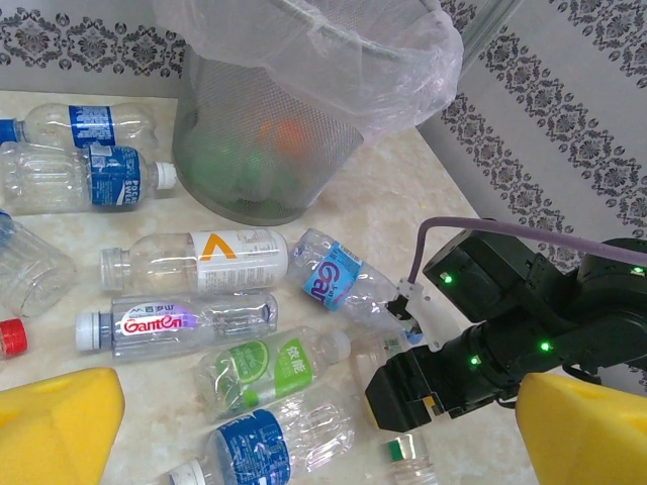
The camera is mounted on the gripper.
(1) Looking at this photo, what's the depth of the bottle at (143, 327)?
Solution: 34.2cm
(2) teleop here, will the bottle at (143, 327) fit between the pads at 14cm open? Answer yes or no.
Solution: yes
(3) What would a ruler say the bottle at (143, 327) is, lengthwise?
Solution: 17.7cm
